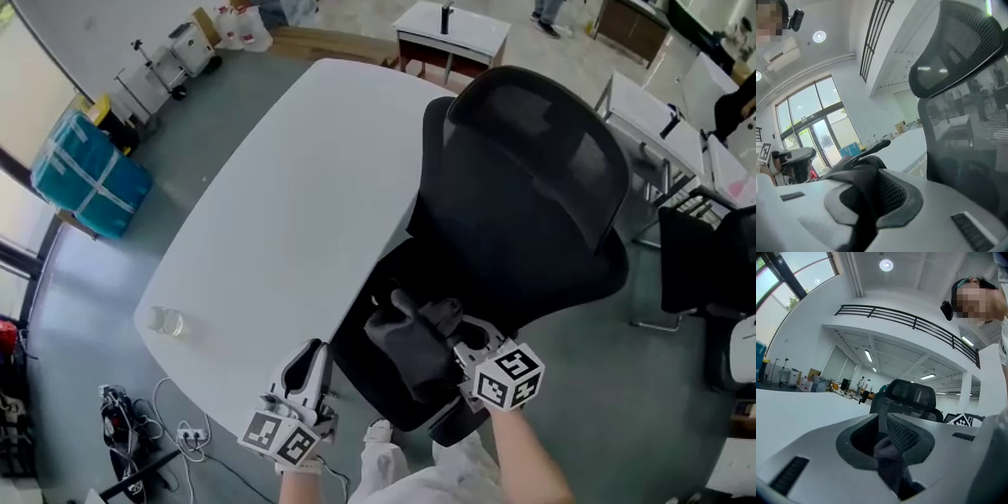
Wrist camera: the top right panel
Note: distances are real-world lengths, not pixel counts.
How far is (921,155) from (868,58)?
3.142m

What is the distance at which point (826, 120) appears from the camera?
112.99 inches

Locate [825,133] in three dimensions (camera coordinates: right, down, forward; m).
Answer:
(-2.339, 0.306, 2.788)

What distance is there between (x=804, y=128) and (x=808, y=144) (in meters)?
0.724

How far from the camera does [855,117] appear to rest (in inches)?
121.83

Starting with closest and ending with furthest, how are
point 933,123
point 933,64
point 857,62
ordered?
point 933,64, point 933,123, point 857,62

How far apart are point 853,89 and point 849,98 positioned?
44.5 centimetres

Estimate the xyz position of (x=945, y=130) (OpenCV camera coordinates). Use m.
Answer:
(0.237, 0.015, 0.251)

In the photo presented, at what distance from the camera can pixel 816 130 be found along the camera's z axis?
2685 mm

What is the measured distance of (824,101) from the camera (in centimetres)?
289.5

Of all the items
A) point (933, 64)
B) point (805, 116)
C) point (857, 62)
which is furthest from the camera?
point (857, 62)

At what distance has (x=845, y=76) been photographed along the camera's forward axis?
3.057 m

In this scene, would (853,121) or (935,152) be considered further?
(853,121)

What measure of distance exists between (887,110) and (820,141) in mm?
3224

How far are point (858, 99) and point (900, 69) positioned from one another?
2.079m

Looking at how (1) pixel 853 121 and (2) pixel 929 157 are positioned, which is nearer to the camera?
(2) pixel 929 157

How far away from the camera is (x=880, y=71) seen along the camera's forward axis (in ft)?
6.413

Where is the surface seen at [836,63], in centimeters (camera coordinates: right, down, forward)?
(-209.8, -297.3, 281.9)

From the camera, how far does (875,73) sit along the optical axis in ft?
6.883

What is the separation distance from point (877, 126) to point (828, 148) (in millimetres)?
2291

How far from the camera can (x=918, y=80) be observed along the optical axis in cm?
27.1

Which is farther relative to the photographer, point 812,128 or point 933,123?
point 812,128

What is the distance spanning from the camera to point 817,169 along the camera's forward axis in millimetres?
2557
